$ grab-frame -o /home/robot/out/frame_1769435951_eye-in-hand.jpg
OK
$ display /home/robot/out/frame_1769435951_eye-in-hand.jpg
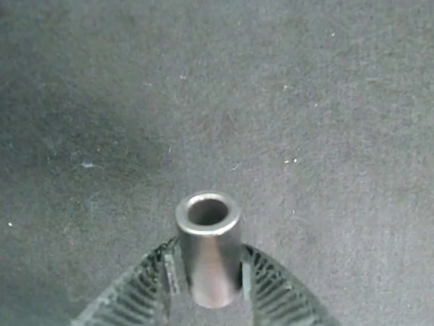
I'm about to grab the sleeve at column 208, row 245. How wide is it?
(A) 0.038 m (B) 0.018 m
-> B
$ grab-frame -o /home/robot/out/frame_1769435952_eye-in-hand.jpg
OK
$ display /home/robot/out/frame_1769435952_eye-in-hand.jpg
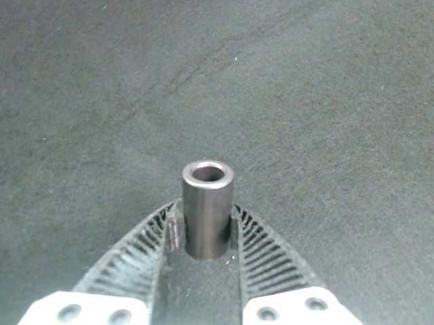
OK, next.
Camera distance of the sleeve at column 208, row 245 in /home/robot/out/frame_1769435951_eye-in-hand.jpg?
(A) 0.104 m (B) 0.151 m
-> A
